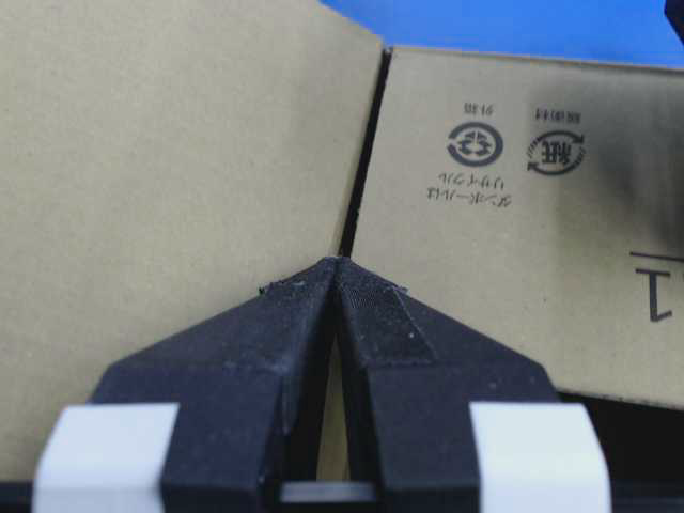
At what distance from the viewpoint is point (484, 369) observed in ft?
0.256

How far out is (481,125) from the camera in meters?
0.196

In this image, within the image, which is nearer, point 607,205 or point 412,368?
point 412,368

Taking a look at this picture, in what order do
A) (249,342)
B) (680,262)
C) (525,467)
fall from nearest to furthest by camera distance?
(525,467) → (249,342) → (680,262)

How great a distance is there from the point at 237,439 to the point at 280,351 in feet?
0.065

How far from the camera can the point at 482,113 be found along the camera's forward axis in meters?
0.198

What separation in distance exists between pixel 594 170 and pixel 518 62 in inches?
1.74

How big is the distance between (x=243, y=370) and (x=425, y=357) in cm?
2.2

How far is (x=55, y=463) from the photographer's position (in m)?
0.065

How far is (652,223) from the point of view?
173 millimetres

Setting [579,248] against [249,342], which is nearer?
[249,342]

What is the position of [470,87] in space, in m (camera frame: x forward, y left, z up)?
(0.203, -0.042, 0.049)

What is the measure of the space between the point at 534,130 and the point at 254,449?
15.2 centimetres

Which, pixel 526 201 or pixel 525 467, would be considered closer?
pixel 525 467

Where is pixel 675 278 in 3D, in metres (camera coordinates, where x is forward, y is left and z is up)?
(0.165, -0.085, -0.006)

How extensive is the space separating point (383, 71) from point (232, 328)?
0.137 metres

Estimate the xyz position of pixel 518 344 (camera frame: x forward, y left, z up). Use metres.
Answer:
(0.161, -0.045, -0.022)

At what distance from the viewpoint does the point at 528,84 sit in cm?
20.0

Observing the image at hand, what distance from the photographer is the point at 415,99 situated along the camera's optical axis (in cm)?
20.2

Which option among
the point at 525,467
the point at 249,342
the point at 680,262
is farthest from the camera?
the point at 680,262

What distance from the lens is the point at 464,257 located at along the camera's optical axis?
17.4 centimetres

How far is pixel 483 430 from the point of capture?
0.227 ft

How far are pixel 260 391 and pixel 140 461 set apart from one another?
1.5cm
